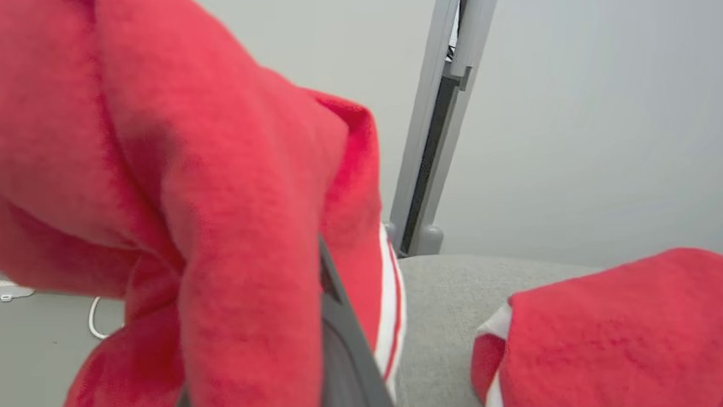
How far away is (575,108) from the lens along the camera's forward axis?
26.67 inches

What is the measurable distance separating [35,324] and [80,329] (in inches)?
3.41

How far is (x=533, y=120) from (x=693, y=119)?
0.792 ft

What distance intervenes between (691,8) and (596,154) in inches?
8.70

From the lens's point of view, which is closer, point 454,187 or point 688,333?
point 688,333

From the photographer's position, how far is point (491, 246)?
78.5 cm

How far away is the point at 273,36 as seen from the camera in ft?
1.902

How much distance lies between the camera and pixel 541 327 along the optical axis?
237mm

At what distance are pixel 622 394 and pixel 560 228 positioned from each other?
0.615m

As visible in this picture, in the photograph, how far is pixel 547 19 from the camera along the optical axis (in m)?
0.614

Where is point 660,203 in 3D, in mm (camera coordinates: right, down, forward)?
(490, 1, 768)

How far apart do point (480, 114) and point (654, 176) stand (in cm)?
31.4

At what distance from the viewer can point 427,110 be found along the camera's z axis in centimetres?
66.0

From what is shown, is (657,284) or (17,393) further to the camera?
(17,393)

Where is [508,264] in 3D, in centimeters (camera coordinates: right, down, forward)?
(15.1, 6.4, 46.5)

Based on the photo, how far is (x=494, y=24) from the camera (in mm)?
610

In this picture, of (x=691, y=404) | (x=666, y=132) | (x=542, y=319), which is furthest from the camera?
(x=666, y=132)

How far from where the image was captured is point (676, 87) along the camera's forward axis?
675mm

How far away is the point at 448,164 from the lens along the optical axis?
70.2 centimetres

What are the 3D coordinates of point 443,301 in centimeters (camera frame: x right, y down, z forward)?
(7.1, 8.7, 38.6)

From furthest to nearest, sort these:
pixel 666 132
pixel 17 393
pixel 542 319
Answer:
pixel 666 132
pixel 17 393
pixel 542 319

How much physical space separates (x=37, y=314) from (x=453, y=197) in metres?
0.798
